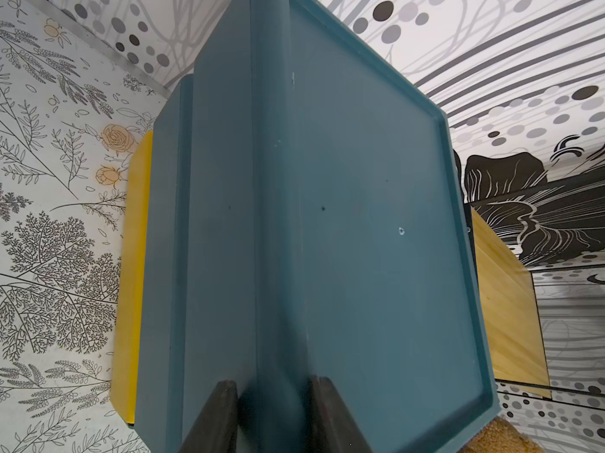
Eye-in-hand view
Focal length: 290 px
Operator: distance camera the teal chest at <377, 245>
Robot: 15.3cm.
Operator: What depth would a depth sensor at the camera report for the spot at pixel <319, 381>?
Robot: 8.9cm.
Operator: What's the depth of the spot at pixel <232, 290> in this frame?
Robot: 10.0cm.
